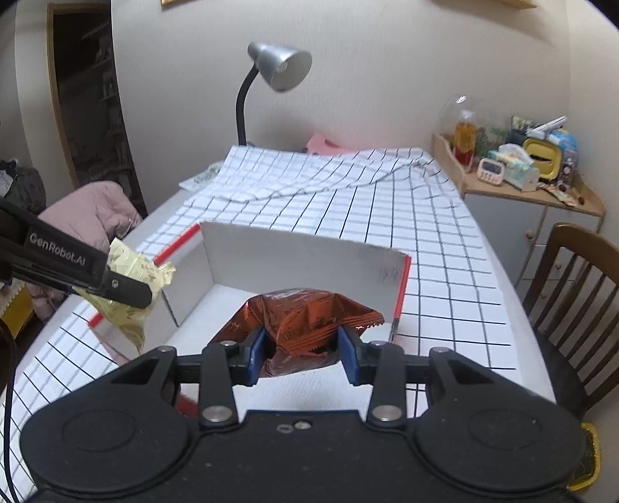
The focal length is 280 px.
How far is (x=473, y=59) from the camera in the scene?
65.5cm

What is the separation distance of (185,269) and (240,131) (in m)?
0.62

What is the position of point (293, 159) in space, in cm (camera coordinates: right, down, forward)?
(-3.0, -31.0, 82.8)

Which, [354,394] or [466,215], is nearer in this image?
[354,394]

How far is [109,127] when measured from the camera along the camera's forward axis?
2.54 m

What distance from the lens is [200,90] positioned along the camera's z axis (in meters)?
0.89

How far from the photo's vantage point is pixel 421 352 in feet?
1.01

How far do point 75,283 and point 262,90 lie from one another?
97.6cm

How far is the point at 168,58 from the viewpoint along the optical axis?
2.657 ft

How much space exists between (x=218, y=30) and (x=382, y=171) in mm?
769

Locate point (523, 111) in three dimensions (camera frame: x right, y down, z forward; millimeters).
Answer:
(790, -543, 696)

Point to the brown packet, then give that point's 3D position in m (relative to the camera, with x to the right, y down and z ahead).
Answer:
(306, 317), at (0.001, 0.024, 0.127)

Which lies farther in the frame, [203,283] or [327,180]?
[327,180]

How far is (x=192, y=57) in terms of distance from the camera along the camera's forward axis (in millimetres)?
807

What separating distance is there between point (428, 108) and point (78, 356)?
1.11m

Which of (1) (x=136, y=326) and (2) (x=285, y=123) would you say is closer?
(1) (x=136, y=326)

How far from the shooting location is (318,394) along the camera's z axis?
27.4 centimetres

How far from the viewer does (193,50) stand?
790 millimetres
